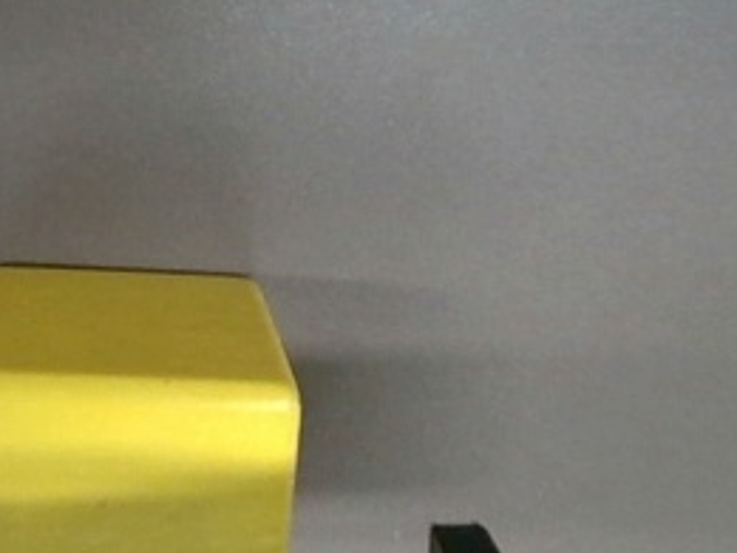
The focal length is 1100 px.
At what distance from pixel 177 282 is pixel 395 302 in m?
0.040

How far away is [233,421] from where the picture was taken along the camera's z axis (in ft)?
0.489

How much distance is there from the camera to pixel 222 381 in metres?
0.151

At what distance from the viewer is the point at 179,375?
0.151m

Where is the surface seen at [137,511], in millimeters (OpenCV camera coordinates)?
(-32, 32, 150)

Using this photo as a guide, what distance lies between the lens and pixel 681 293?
0.692ft

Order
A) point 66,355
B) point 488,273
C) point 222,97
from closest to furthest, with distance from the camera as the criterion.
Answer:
1. point 66,355
2. point 222,97
3. point 488,273

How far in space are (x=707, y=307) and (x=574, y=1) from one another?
0.062 meters

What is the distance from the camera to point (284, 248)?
0.192 meters

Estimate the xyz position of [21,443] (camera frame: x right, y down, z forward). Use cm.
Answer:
(-4.6, 2.2, 14.4)

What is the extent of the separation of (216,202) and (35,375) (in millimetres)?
53

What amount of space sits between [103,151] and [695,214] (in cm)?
10.5

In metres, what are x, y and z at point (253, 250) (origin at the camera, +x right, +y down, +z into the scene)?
(-0.020, -0.005, 0.191)

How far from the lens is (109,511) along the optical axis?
5.88 inches

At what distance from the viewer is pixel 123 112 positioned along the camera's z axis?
0.178 meters

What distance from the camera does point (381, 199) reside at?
0.193m

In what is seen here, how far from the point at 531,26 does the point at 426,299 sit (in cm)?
5.1

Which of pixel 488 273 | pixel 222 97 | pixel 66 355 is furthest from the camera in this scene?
pixel 488 273

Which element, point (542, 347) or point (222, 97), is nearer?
point (222, 97)

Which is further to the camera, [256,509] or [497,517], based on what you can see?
[497,517]

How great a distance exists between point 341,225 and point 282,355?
3.7 centimetres

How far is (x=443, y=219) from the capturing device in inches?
7.73

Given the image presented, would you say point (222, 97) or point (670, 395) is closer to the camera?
point (222, 97)
